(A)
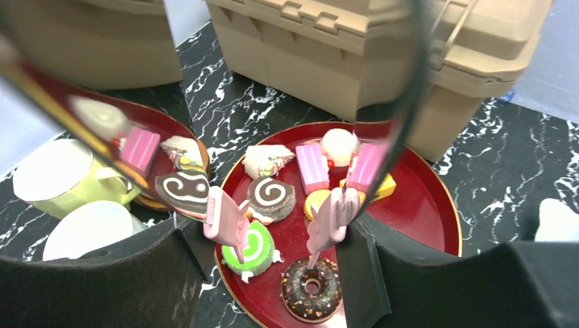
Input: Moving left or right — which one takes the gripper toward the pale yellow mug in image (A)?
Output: left
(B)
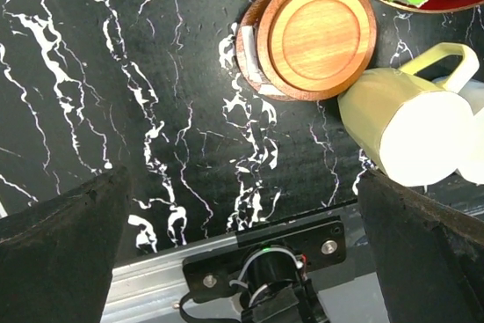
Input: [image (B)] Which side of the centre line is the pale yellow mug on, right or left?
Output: right
